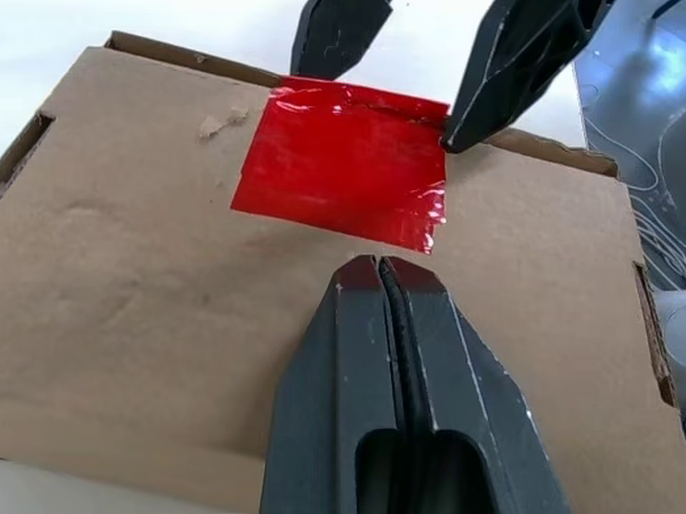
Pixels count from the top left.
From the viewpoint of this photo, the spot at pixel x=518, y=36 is 12.0 centimetres away.
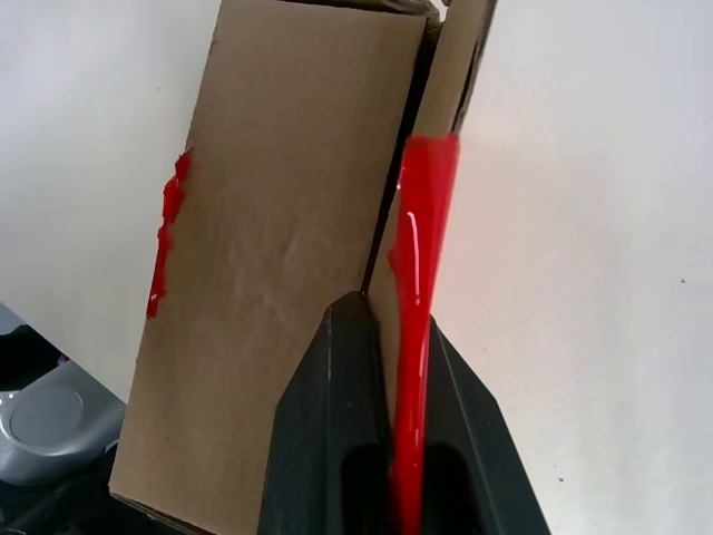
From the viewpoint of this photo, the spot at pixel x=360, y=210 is 10.3 centimetres away.
